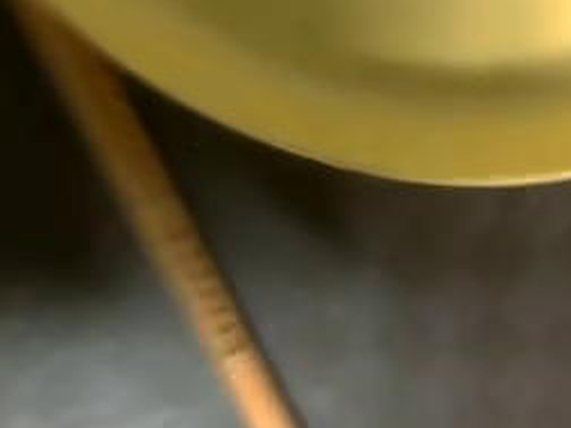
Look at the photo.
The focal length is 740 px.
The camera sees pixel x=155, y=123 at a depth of 11.7 centimeters.
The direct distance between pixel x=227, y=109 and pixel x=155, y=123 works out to 1.7 centimeters.
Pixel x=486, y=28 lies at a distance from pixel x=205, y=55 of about 4.7 centimeters.
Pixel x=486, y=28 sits 12.2 centimeters from the camera.
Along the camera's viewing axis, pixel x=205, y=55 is 11.0 centimeters out.
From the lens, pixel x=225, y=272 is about 12.4 centimeters away.
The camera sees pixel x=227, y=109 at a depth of 10.5 centimeters.
